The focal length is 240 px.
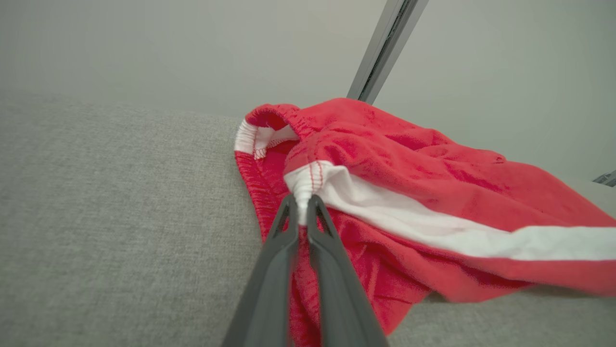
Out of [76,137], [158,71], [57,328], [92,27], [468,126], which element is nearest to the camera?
[57,328]

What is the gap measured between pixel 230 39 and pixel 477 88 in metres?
0.51

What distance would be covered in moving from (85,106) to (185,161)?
99 mm

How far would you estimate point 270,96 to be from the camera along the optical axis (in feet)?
1.63

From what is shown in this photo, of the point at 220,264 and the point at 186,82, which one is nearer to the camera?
the point at 220,264

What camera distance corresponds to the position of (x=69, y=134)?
147 millimetres

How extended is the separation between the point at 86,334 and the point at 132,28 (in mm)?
455

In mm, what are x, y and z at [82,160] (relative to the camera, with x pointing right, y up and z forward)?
(-136, 14, 136)

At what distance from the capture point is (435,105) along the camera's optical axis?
523 mm

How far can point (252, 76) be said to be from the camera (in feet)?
1.51

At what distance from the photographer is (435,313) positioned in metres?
0.13

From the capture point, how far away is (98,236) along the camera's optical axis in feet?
0.36

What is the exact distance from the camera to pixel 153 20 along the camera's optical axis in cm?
35.7

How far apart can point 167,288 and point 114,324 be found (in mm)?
22

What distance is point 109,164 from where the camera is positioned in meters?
0.14

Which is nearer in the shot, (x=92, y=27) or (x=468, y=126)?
(x=92, y=27)

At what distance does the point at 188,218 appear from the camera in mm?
129

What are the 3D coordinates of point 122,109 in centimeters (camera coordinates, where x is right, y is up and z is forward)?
(-14.6, 5.9, 18.0)

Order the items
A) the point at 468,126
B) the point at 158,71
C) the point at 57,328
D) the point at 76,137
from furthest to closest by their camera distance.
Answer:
the point at 468,126 > the point at 158,71 > the point at 76,137 > the point at 57,328

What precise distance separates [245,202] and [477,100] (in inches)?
23.43

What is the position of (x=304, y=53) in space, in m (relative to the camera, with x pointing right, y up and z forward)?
(-0.008, 0.242, 0.431)

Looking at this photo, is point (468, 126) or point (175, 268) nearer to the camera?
point (175, 268)

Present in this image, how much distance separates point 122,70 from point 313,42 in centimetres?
34.2
